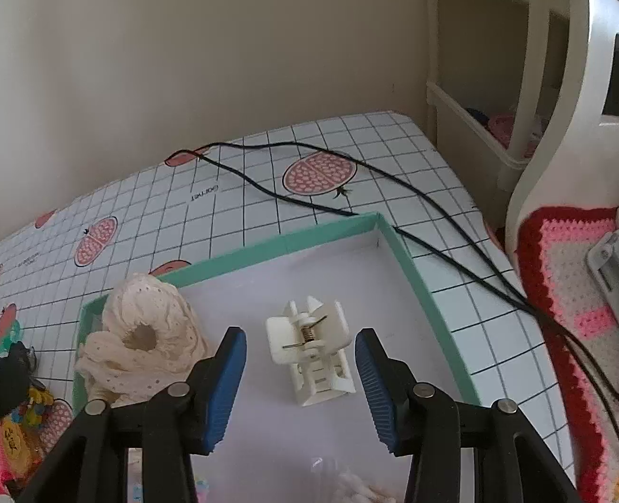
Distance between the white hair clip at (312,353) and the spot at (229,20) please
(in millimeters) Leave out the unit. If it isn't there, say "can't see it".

377

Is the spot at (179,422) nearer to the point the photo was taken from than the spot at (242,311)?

Yep

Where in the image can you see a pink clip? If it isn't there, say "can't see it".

can't see it

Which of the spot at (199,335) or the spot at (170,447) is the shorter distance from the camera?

spot at (170,447)

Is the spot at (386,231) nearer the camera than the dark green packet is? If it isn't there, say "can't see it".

can't see it

